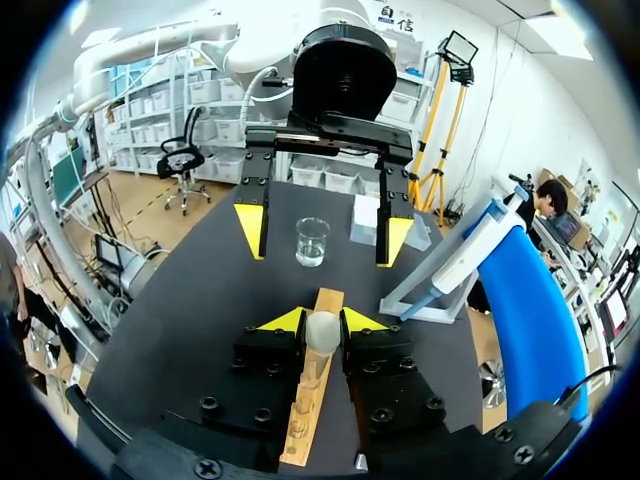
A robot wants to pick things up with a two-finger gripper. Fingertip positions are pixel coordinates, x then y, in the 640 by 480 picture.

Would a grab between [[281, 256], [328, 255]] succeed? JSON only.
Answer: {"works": false, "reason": "slips"}

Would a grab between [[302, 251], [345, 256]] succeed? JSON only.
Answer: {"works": false, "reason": "finger_hits_object"}

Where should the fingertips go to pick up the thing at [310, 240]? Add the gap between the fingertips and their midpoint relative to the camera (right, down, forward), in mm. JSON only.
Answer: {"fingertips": [[290, 237], [332, 242]], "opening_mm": 84, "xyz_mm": [-25, 14, 423]}

